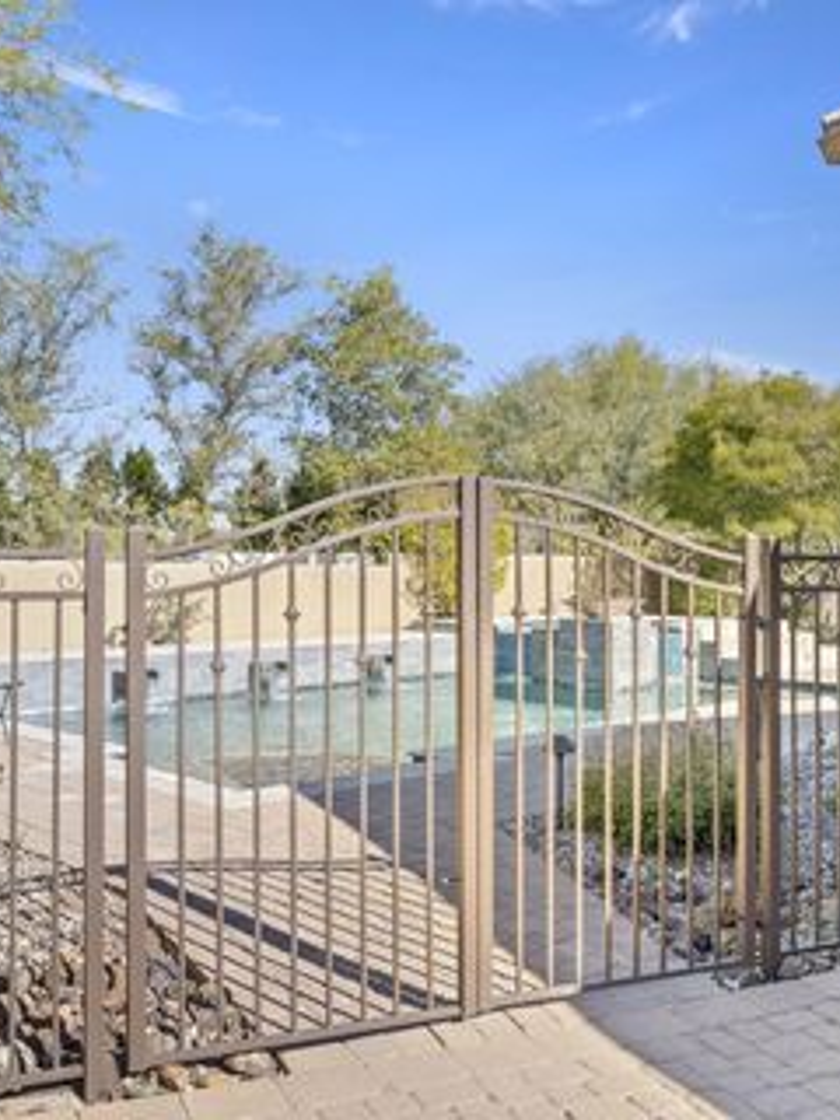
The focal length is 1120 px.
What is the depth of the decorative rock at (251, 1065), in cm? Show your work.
Endpoints: (224, 1068), (278, 1062)
Physical size ~ 17.4 cm
Size in the image = sqrt((278 - 224)**2 + (1068 - 1062)**2) = 54 px
Distance = focal length * physical size / size in the image = 1120 * 17.4 / 54 = 360.9 cm
